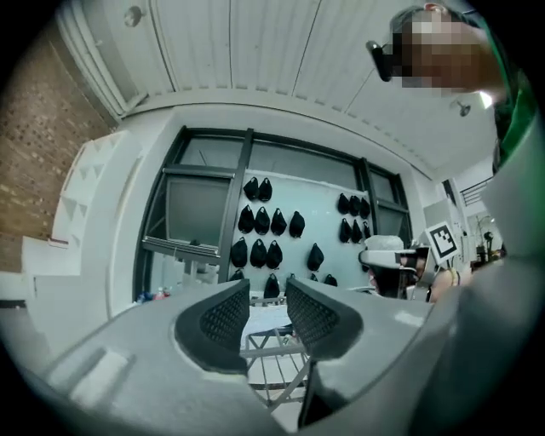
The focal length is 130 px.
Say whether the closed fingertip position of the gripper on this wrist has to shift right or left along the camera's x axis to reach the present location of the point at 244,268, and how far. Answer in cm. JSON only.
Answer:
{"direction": "left", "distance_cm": 22.9}

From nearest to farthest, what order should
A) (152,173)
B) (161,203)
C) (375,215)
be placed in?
1. (152,173)
2. (161,203)
3. (375,215)

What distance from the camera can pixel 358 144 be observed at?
142.2 centimetres

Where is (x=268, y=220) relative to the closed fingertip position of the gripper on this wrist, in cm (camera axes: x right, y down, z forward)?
(-0.9, 0.2, 110.1)

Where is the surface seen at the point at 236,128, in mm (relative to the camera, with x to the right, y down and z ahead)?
(-417, -1121, 1444)

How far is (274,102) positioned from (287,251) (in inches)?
65.96

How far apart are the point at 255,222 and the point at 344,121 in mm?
1701

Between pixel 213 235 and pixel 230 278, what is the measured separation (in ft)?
1.696

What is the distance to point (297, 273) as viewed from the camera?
45.96 inches

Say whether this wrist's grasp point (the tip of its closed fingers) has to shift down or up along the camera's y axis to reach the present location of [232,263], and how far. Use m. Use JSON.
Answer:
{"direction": "down", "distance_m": 0.389}

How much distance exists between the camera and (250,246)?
1.186 metres

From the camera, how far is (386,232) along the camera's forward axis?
1.448 m

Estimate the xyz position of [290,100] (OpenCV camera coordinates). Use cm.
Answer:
(26.4, -138.1, 122.3)

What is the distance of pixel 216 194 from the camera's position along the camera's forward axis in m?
1.333

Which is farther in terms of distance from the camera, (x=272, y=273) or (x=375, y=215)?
(x=375, y=215)

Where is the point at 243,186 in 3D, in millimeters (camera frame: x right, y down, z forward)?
(-255, -291, 1292)

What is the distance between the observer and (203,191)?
1.325 meters

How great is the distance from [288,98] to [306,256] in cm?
182.8

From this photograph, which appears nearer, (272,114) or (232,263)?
(232,263)

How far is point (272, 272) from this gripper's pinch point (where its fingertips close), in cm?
114.4

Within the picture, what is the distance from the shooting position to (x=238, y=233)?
1203mm

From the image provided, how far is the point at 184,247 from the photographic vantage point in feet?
3.379

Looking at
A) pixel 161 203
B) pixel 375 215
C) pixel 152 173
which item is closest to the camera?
pixel 152 173

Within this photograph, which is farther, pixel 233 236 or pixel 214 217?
pixel 214 217

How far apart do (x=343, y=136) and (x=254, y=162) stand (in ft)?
3.968

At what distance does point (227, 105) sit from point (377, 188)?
2482 mm

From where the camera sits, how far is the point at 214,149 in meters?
1.525
